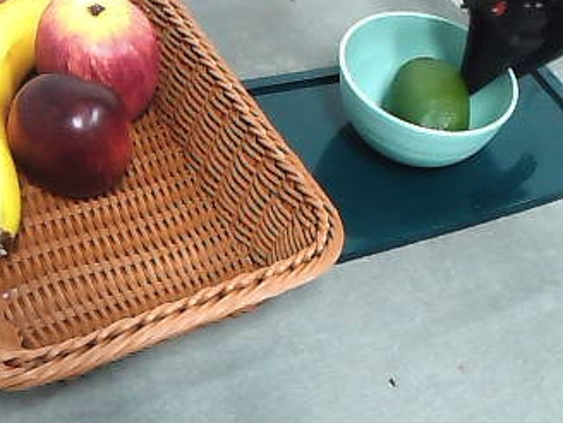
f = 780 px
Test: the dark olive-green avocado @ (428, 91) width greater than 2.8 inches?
No.

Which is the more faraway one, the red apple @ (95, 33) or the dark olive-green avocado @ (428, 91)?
The dark olive-green avocado, it's more distant.

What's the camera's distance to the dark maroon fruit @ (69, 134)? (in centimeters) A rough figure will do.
The camera is 41 centimeters from the dark maroon fruit @ (69, 134).

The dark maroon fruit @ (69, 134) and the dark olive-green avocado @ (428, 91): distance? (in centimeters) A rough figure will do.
About 22 centimeters, straight-line.

